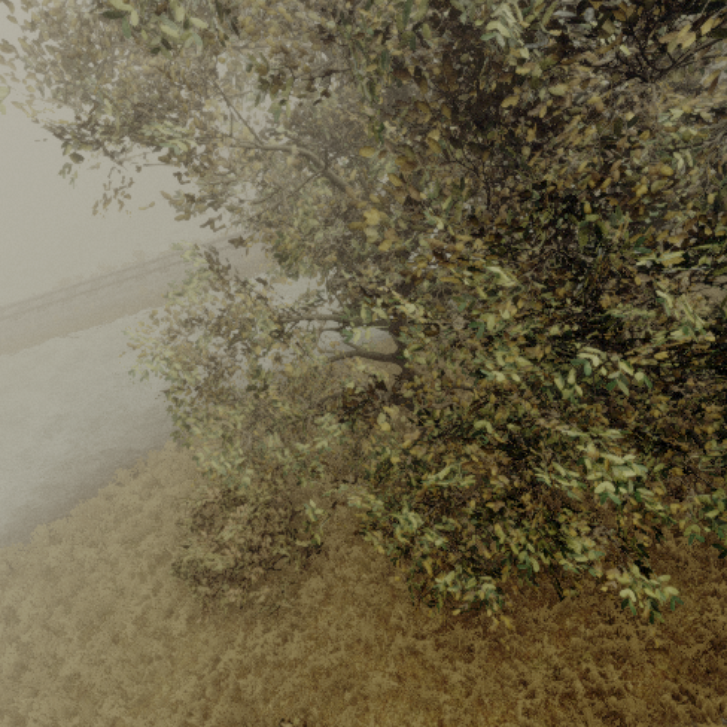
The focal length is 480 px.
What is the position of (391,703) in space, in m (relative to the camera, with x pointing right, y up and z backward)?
(0.50, -6.52, -9.02)

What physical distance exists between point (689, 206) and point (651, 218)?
3.30 meters

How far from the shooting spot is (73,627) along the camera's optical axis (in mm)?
11250

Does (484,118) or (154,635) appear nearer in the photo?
(484,118)

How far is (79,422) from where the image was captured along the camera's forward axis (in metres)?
18.4

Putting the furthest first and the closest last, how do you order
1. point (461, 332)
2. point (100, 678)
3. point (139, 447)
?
point (139, 447) → point (100, 678) → point (461, 332)

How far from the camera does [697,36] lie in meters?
3.28

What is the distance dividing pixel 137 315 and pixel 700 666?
84.7ft

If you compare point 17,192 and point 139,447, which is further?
point 17,192

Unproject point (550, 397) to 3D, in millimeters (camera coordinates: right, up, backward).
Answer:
(2052, -379, -5379)

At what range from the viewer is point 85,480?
1563 centimetres

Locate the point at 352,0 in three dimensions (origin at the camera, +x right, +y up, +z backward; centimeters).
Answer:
(-11, 306, -409)

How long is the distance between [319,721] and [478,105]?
1056cm

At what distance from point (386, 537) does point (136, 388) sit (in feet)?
48.9

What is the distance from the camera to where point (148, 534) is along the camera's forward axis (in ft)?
43.7

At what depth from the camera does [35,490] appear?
619 inches

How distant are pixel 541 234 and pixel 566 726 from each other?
344 inches

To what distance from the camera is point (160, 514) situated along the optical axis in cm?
1378

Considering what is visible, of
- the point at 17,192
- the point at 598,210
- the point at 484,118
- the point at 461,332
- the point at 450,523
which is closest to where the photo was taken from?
the point at 598,210

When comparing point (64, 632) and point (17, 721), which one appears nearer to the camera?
point (17, 721)

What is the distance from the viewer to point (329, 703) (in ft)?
30.5

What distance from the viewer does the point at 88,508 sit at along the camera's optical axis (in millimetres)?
13570

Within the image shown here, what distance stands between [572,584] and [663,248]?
4626 mm
